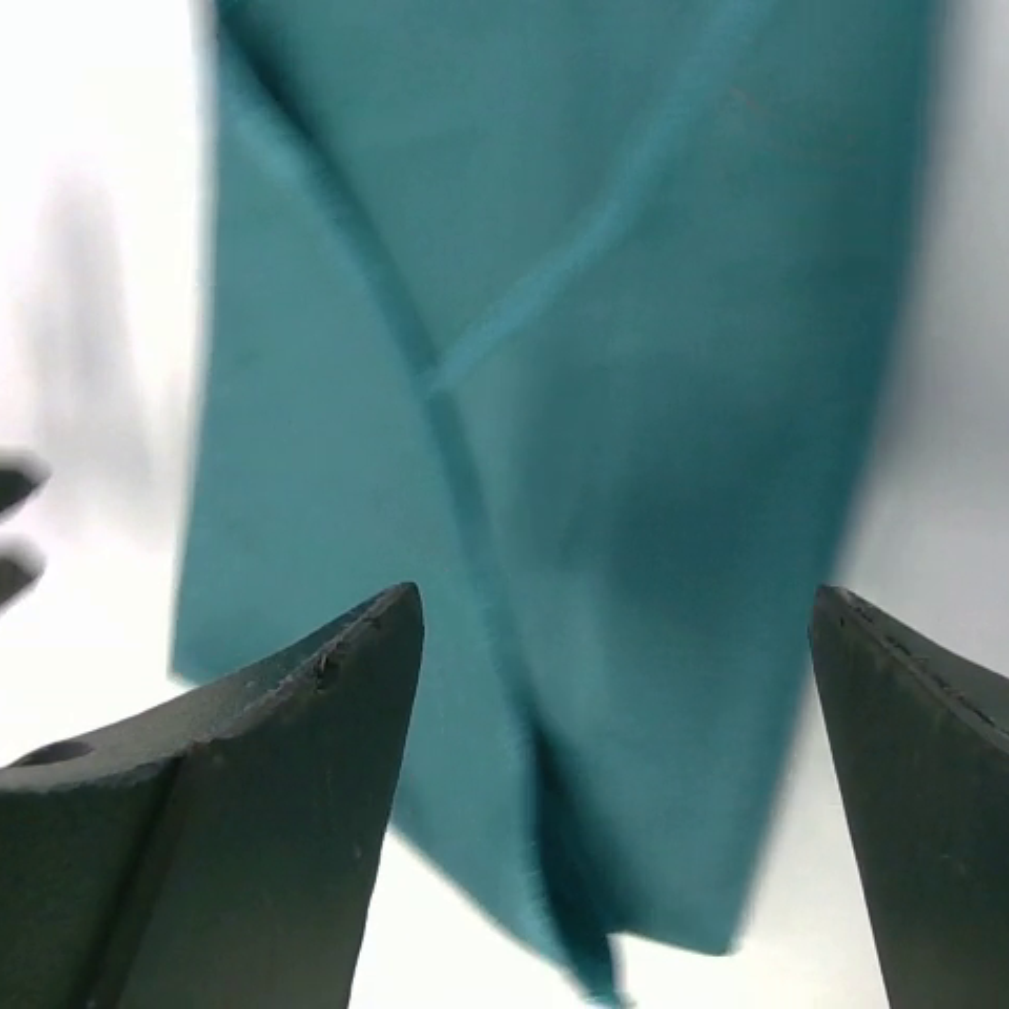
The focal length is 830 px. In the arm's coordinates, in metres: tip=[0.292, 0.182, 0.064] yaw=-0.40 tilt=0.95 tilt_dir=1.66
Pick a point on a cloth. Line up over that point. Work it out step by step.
Cloth: at (562, 261)
Spot straight below the gripper: (705, 573)
Error right in the image ~ -0.038 m
Error up in the image ~ 0.071 m
Image right, in the arm's axes = (cos(yaw), sin(yaw)) = (cos(-0.40), sin(-0.40)) = (0.921, -0.389)
Image up, in the arm's axes = (-sin(yaw), cos(yaw)) = (0.389, 0.921)
Move = error right * image right + error up * image up = -0.038 * (0.921, -0.389) + 0.071 * (0.389, 0.921) = (-0.007, 0.080) m
Goal = tip + move = (0.292, 0.182) + (-0.007, 0.080) = (0.285, 0.262) m
Length of the move = sqrt((-0.007)**2 + 0.080**2) = 0.080 m
Lined up before the move (within 0.02 m)? 0.080 >= 0.02, so no
